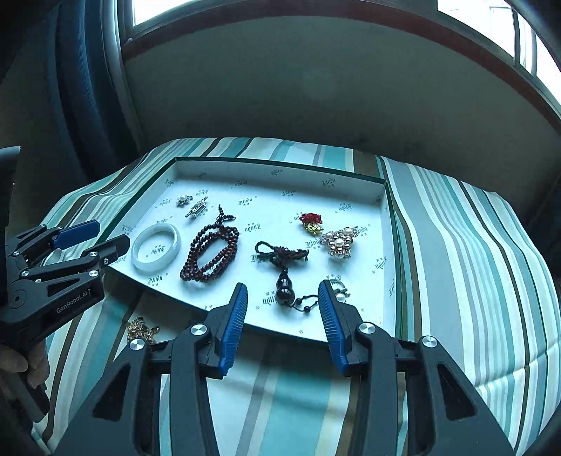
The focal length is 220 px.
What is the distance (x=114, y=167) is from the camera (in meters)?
0.628

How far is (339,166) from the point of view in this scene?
14.22 inches

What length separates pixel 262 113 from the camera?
0.608 meters

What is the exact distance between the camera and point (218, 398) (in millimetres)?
130

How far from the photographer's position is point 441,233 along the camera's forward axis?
24.3 centimetres

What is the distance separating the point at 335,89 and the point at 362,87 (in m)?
0.080

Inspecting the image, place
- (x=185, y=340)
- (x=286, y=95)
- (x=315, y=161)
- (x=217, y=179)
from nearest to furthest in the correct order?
(x=185, y=340) → (x=217, y=179) → (x=315, y=161) → (x=286, y=95)

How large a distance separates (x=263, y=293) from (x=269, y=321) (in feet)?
0.092

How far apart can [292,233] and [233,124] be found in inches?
23.20

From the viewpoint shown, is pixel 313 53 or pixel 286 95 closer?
pixel 313 53

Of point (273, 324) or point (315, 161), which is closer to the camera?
point (273, 324)

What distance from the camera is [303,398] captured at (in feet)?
0.430

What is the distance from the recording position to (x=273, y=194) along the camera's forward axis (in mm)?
287

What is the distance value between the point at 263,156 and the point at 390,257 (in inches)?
10.80

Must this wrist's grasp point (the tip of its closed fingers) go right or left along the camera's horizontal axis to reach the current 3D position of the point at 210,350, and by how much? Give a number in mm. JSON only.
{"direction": "left", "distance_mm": 29}

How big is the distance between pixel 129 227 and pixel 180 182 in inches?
4.47

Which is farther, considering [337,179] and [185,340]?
[337,179]

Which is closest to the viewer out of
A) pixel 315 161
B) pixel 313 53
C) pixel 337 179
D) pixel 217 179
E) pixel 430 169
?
pixel 337 179

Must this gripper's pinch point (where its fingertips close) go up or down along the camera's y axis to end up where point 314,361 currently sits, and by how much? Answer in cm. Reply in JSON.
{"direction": "down", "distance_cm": 6.6}

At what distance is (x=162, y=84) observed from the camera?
0.548 meters

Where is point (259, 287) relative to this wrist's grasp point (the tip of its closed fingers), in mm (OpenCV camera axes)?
(-24, 12, 69)

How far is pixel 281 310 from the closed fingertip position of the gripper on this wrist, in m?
0.061

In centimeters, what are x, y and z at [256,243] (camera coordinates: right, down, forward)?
(-2.8, 0.9, 22.1)

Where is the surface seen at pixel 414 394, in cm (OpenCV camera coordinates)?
(4.8, 5.8, 5.1)

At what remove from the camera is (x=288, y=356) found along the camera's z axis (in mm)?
155

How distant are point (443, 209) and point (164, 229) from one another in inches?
17.07

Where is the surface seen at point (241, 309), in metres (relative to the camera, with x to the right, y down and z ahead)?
(-0.021, 0.037, 0.102)
